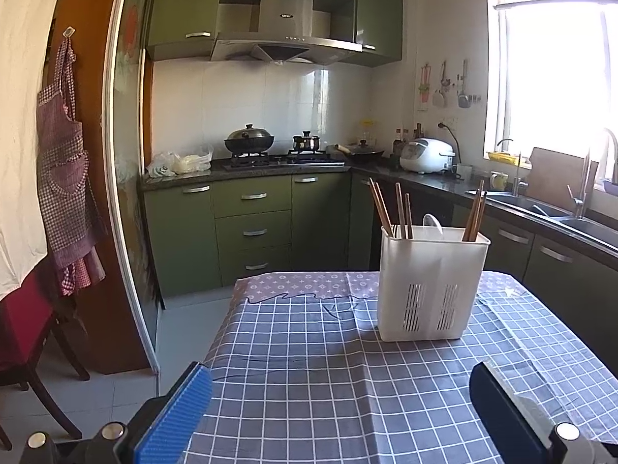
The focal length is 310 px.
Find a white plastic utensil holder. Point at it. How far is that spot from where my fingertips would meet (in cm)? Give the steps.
Where the fingertips would meet: at (339, 360), depth ≈ 13.1 cm
White plastic utensil holder: at (427, 286), depth ≈ 40.6 cm
Ahead = object depth - fingertip depth = 40.6 - 13.1 = 27.5 cm
Right of the fingertips ≈ 11.6 cm
Down from the fingertips ≈ -2.5 cm
Distance = sqrt(ahead^2 + right^2 + down^2) = sqrt(27.5^2 + 11.6^2 + (-2.5)^2) = 30.0 cm
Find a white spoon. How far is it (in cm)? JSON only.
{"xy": [433, 222], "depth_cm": 43.1}
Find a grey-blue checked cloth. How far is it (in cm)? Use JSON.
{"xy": [343, 455], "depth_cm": 27.6}
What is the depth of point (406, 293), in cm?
41.0
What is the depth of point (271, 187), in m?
1.749
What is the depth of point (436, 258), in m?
0.386
